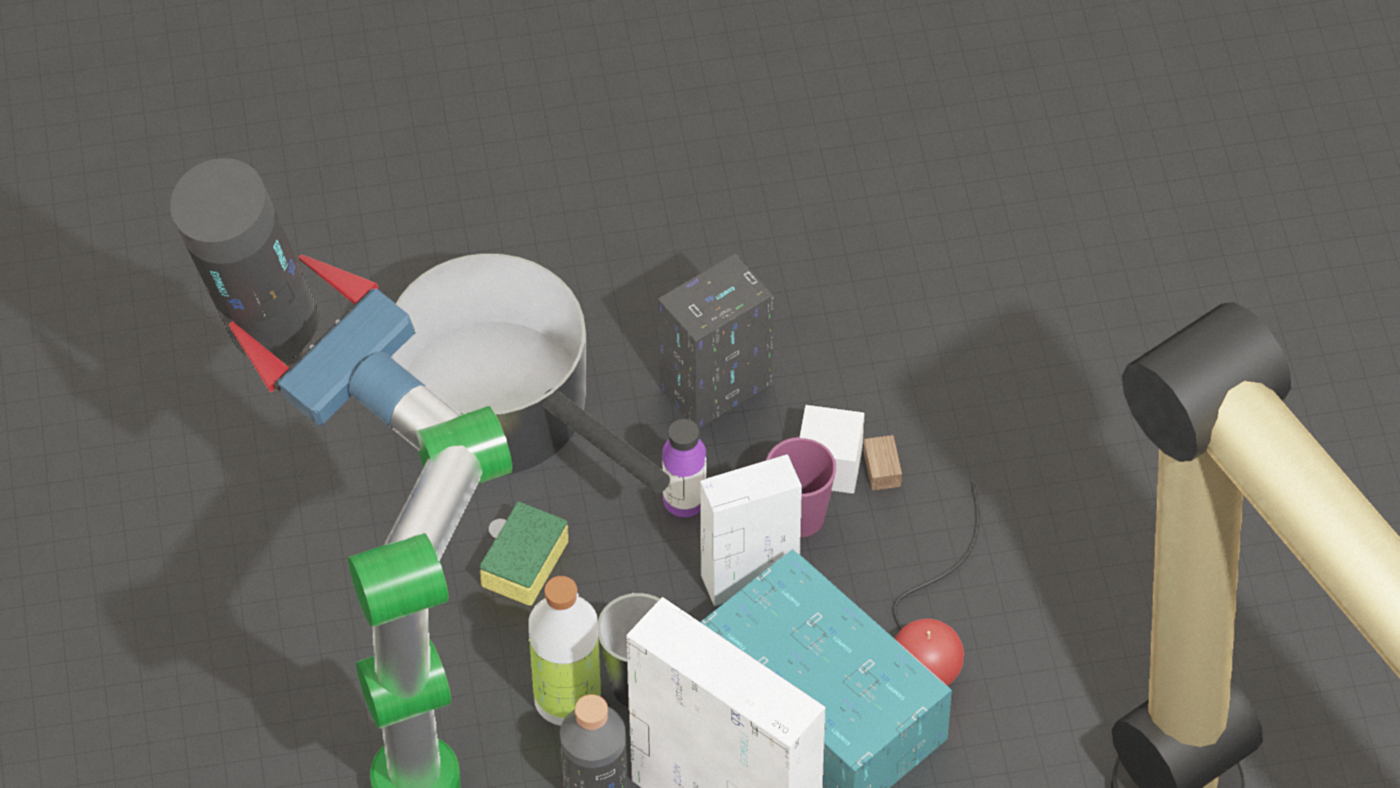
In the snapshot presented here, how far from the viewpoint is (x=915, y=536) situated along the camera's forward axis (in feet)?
13.74

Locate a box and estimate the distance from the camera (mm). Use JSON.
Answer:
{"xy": [715, 340], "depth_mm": 4155}

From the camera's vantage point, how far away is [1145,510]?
4203 mm

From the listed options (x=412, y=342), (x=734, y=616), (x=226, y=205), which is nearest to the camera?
(x=226, y=205)

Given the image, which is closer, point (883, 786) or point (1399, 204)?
point (883, 786)

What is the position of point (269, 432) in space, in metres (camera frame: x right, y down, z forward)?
(-0.442, 0.040, 4.263)

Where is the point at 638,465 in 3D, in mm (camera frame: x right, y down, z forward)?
(-60, 70, 4070)

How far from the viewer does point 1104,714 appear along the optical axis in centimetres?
406.9

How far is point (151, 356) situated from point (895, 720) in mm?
909

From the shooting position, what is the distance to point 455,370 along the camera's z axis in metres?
4.30

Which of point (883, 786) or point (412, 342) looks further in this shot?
point (412, 342)

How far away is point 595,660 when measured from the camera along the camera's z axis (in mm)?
3999

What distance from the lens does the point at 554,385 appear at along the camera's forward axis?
429.0cm

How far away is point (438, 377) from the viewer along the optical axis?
4296 millimetres

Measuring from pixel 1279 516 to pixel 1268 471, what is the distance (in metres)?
0.04

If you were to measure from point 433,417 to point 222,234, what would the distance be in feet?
0.83

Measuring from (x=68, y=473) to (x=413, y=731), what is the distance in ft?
1.85

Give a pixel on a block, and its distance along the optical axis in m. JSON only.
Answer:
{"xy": [838, 439], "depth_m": 4.183}

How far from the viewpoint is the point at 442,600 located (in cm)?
365.8
